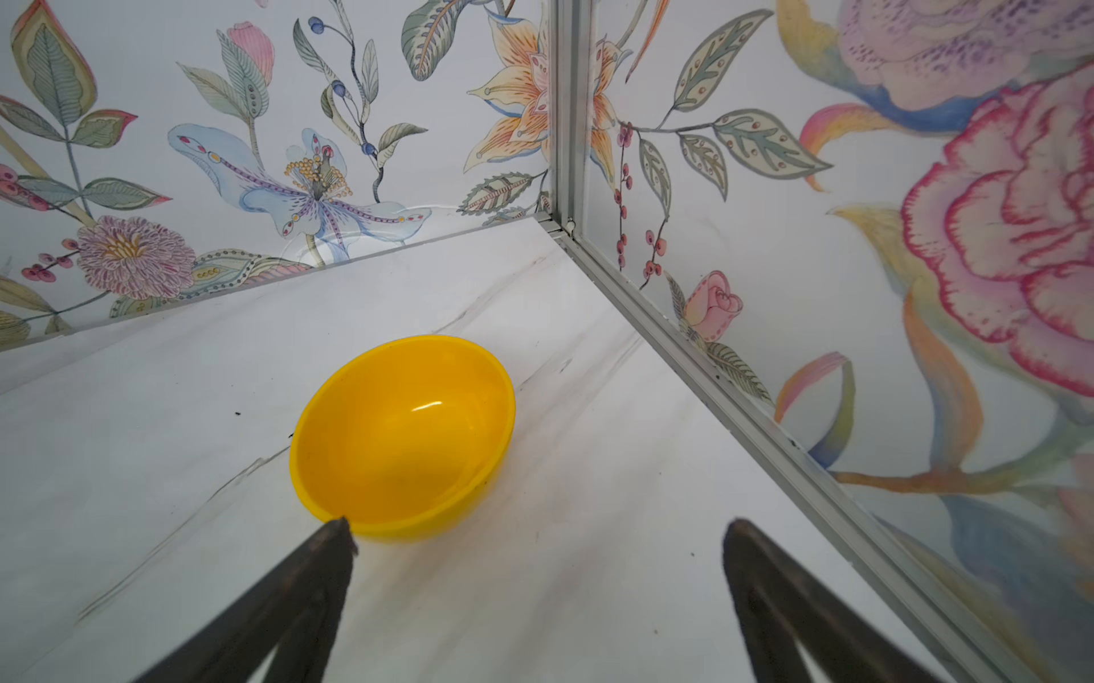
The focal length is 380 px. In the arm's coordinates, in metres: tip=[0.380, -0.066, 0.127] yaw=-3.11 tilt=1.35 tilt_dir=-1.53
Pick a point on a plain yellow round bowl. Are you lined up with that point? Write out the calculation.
Plain yellow round bowl: at (404, 428)
Spot straight below the gripper: (541, 664)
Error right in the picture ≈ -0.083 m
Error up in the picture ≈ 0.106 m
Picture right, in the arm's axes = (cos(yaw), sin(yaw)) = (cos(-3.11), sin(-3.11)) = (-1.000, -0.032)
Picture up, in the arm's axes = (-sin(yaw), cos(yaw)) = (0.032, -1.000)
Move = error right × picture right + error up × picture up = -0.083 × (-1.000, -0.032) + 0.106 × (0.032, -1.000) = (0.086, -0.103) m
New position = tip + move = (0.380, -0.066) + (0.086, -0.103) = (0.466, -0.169) m
Length of the move = √(0.086² + (-0.103)²) = 0.134 m
Lined up (within 0.02 m)? 0.134 ≥ 0.02, so no
